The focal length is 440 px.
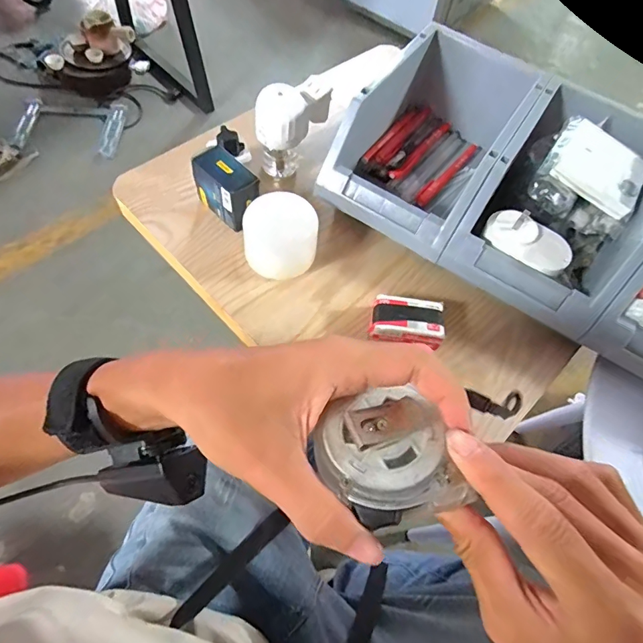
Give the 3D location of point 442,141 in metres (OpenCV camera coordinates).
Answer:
(0.159, -0.237, 0.578)

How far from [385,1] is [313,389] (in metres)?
2.17

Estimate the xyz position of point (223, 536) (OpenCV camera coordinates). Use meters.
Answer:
(-0.114, 0.250, 0.510)

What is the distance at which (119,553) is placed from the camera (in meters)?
0.53

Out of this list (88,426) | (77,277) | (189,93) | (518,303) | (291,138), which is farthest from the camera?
(189,93)

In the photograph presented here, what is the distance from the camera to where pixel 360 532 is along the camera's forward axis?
0.18m

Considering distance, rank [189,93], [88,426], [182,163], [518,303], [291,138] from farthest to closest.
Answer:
[189,93], [182,163], [291,138], [518,303], [88,426]

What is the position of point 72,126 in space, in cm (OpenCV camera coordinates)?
(-88.4, -69.1, 156.0)

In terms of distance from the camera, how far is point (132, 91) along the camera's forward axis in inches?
64.54

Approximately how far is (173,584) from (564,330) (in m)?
0.49

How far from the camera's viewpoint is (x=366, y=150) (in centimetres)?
52.2

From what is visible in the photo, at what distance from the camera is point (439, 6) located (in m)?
1.74

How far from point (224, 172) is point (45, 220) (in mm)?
1318

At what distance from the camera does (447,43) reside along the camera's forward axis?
20.88 inches

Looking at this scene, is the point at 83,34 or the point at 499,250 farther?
the point at 83,34

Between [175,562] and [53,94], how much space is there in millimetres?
1772

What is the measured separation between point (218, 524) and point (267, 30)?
6.524ft

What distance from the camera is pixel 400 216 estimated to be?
45.8cm

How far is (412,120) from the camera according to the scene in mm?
572

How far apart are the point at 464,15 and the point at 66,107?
64.90 inches

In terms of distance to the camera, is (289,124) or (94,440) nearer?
(94,440)

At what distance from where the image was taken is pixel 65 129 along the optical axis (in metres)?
1.55
